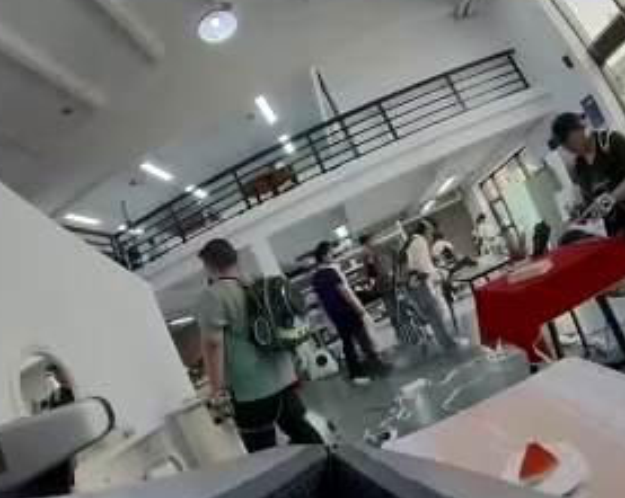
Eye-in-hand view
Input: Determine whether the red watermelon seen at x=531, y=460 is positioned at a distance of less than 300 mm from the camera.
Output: No.
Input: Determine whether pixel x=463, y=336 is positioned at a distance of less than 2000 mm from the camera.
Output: No.
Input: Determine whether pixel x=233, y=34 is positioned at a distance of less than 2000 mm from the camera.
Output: No.
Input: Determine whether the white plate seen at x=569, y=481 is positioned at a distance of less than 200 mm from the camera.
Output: No.
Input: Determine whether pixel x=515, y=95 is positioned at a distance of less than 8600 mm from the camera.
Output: Yes.
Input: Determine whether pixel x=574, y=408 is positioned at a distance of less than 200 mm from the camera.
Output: No.
